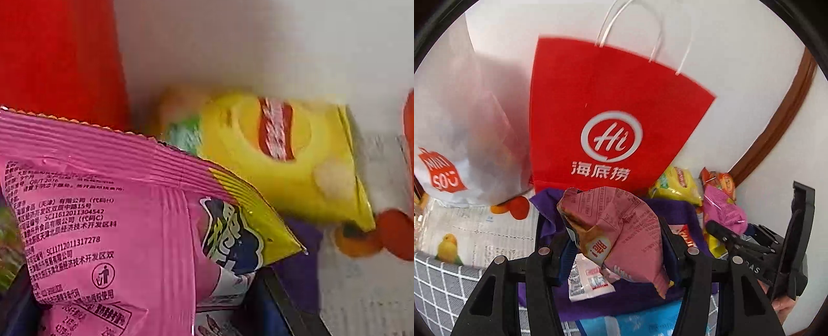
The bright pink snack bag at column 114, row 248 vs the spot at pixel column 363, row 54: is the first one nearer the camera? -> Yep.
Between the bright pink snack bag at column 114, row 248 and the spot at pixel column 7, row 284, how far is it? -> ~17.2 cm.
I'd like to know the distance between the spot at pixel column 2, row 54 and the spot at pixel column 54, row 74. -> ~3.1 cm.
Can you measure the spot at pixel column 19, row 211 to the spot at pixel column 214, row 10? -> ~24.4 cm.
